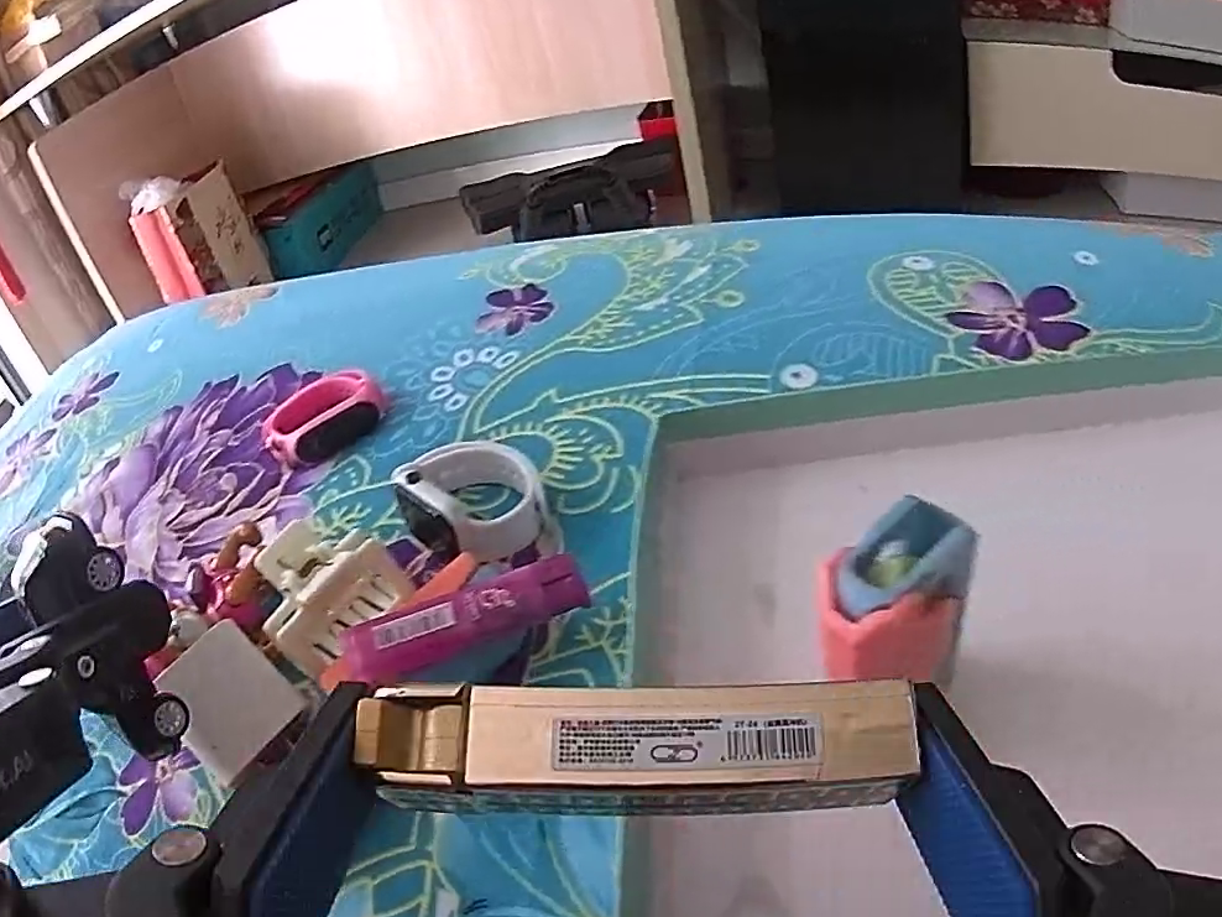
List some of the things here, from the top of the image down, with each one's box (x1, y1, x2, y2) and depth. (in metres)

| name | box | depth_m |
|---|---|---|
| pink wristband | [263, 370, 388, 468] | 0.331 |
| white watch | [391, 442, 560, 563] | 0.264 |
| pink and blue toy | [818, 496, 977, 683] | 0.145 |
| beige plastic toy | [255, 520, 416, 678] | 0.232 |

